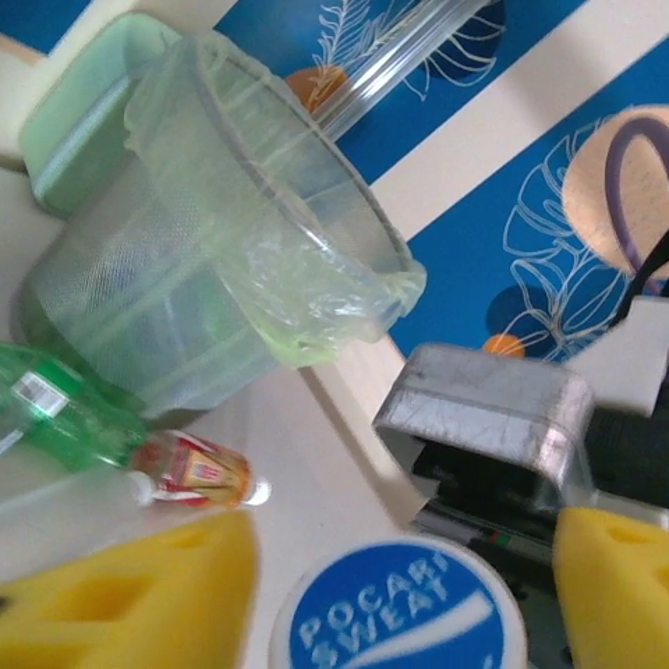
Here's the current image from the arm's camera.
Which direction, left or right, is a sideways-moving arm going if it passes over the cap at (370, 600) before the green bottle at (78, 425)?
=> Left.
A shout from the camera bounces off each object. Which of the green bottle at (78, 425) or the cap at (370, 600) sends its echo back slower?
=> The green bottle.
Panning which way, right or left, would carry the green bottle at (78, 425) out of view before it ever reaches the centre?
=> Right.
